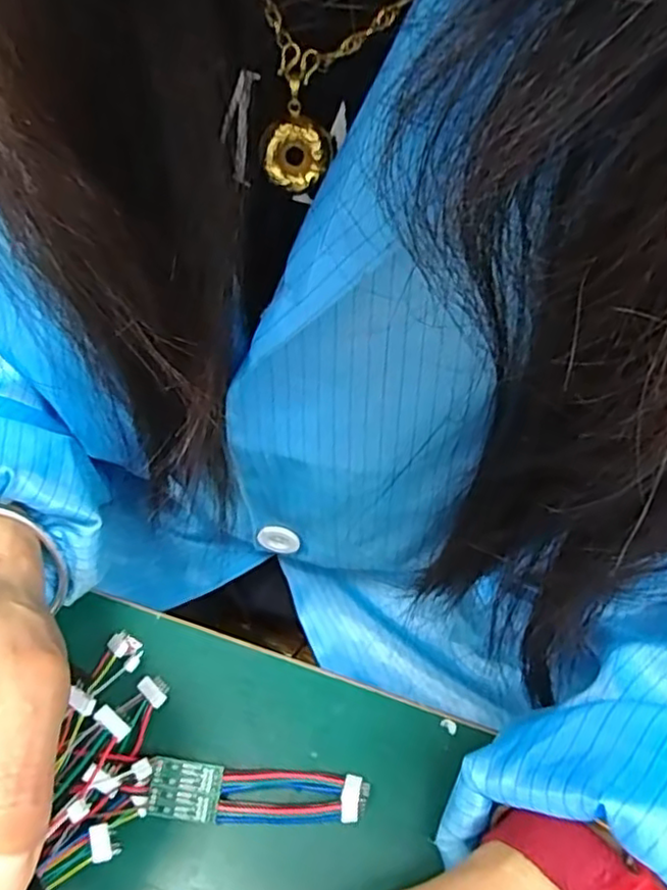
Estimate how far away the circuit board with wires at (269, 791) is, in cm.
24.9
